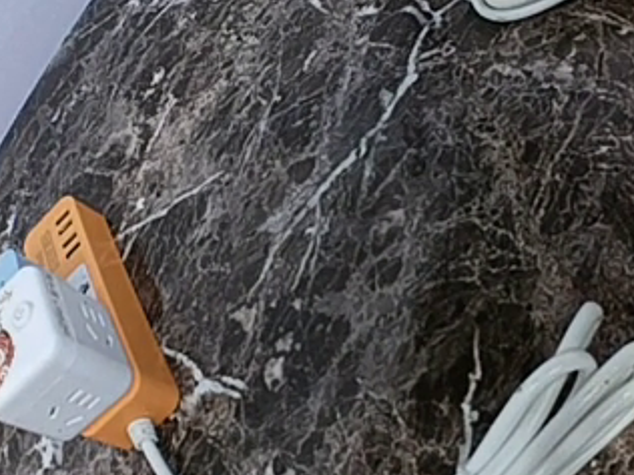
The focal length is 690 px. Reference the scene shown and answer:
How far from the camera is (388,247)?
322 millimetres

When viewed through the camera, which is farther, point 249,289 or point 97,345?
point 249,289

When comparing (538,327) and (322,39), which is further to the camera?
(322,39)

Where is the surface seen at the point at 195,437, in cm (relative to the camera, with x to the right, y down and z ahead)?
(-6.1, 9.8, 32.7)

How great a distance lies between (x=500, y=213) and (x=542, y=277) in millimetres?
39

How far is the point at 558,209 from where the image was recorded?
0.288m

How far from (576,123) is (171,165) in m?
0.245

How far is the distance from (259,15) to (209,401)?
262 mm

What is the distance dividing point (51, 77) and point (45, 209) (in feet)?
0.504

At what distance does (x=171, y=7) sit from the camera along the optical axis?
51.8 cm

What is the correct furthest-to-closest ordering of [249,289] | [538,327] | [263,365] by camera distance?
[249,289] > [263,365] > [538,327]

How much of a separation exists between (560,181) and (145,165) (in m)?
0.265

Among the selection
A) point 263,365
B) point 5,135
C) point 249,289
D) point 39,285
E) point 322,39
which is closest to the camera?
point 39,285

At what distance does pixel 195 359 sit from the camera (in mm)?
348

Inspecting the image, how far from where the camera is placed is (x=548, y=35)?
33.3 centimetres

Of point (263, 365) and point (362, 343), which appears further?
point (263, 365)

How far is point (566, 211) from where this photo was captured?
0.936ft

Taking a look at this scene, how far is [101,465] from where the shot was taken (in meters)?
0.349

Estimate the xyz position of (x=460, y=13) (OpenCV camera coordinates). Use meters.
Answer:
(0.079, -0.127, 0.369)

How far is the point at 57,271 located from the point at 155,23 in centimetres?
23.0

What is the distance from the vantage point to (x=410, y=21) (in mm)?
384

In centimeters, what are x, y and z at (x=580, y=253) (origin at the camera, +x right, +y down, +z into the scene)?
(11.0, 0.7, 27.4)

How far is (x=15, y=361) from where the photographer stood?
279 millimetres
